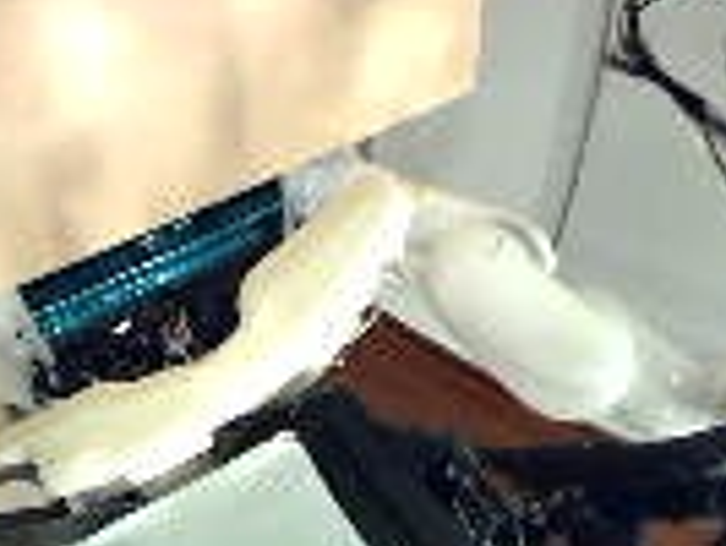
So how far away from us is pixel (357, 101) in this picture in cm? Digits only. 48.8
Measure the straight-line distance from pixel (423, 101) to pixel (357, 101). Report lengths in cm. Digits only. 16.7
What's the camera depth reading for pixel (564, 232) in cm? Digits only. 122.0
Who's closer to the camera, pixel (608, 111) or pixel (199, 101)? pixel (199, 101)
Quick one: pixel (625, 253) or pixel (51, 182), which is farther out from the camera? pixel (625, 253)
